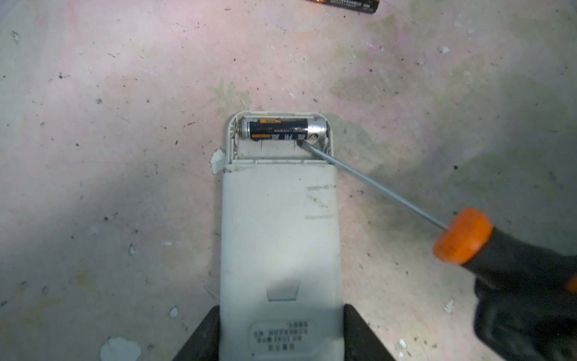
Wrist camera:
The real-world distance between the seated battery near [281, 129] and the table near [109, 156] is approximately 3 inches.
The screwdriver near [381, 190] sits 4 inches from the camera.
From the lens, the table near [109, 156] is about 4 inches away.
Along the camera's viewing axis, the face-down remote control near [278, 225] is 3 inches out.
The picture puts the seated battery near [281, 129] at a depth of 4 inches.
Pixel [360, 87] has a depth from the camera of 4 inches.
